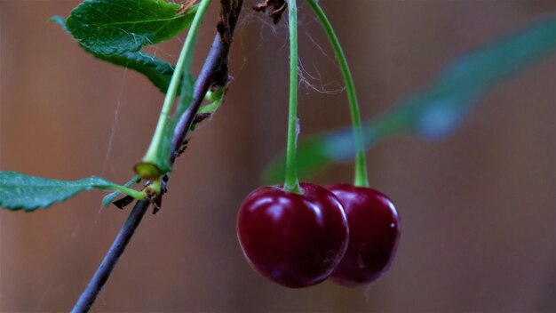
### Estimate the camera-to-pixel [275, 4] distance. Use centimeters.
18.1cm

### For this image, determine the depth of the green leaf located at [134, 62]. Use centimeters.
19.3cm

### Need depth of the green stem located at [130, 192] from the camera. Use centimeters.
15.7cm

